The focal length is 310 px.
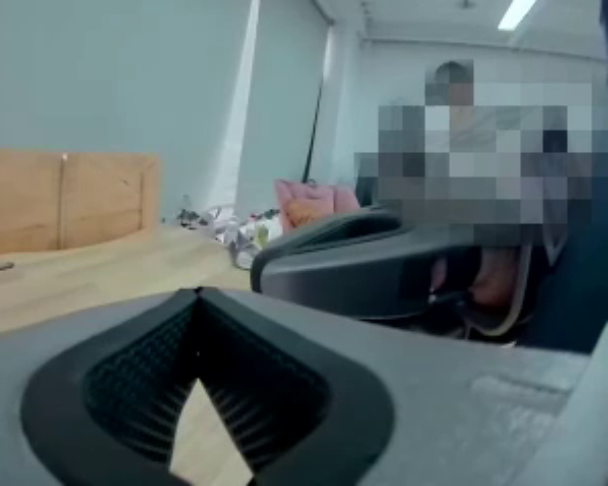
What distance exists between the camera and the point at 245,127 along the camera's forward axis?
2.035 m

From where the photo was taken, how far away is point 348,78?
363.1 cm

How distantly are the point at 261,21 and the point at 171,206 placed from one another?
1.509m

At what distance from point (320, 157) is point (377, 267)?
3781mm

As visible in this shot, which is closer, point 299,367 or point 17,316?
point 299,367

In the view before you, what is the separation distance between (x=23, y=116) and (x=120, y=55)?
0.490 meters

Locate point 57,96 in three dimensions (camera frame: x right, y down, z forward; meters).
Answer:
(-0.818, -0.456, 0.726)

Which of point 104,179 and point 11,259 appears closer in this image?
point 11,259

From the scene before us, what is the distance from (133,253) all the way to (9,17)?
84.4cm

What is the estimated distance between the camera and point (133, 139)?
3.725ft

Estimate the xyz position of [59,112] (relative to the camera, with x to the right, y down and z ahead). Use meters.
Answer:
(-0.824, -0.406, 0.759)

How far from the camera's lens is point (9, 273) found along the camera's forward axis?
1.669ft

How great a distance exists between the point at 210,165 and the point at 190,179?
8.22 inches

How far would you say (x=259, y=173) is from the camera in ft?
8.212

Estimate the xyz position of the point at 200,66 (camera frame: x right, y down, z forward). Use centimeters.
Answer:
(-52.3, -93.6, 138.5)

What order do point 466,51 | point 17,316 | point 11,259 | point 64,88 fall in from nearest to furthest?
point 17,316, point 11,259, point 64,88, point 466,51

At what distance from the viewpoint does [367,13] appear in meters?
3.679

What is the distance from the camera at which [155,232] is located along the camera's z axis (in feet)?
3.393

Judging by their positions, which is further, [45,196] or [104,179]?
[104,179]

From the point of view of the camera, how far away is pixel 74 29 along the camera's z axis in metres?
0.668

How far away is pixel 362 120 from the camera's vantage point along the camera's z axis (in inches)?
160.32

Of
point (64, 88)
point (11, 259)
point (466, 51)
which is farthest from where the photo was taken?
point (466, 51)

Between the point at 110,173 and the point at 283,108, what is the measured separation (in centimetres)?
207.3
